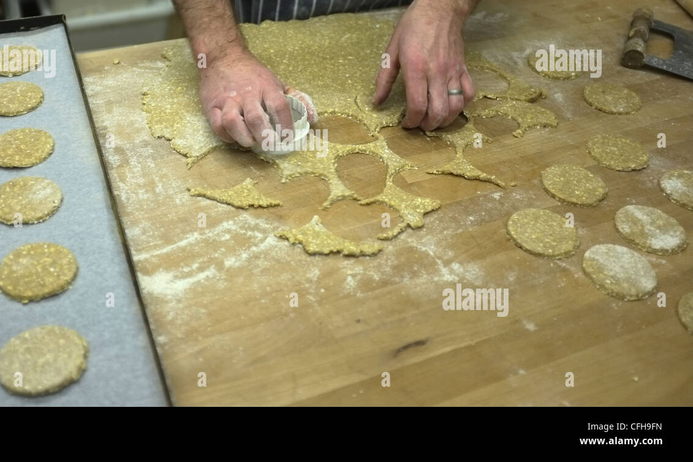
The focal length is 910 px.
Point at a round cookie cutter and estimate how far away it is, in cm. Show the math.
Position in the image: (285, 140)
Edges: (271, 154), (305, 106)
Apparent span = sqrt((305 - 271)^2 + (154 - 106)^2) = 59 px
True span ≈ 6.0 cm
Distance = focal length * true span / apparent span = 910 * 6.0 / 59 = 92.5 cm
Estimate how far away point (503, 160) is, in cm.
93.8
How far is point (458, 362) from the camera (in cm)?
75.1
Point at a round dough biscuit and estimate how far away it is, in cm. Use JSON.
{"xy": [41, 360], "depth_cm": 72.5}
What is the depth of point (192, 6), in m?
1.002
